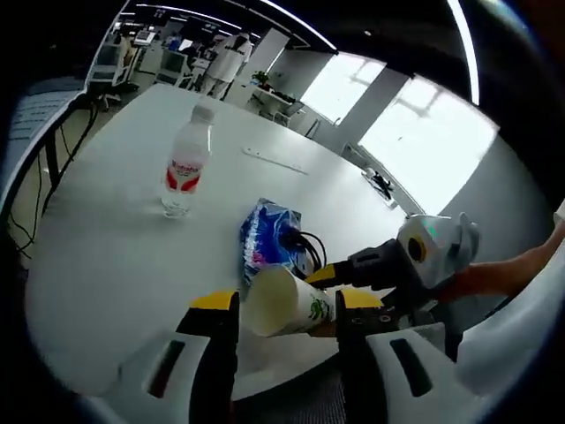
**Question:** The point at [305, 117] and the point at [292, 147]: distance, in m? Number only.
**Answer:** 3.11

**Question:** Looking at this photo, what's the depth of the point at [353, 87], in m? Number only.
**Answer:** 3.02

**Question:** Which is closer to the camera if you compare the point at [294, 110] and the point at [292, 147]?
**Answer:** point at [292, 147]

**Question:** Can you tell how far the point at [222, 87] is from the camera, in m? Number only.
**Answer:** 2.19

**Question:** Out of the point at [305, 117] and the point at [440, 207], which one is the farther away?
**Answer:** point at [305, 117]

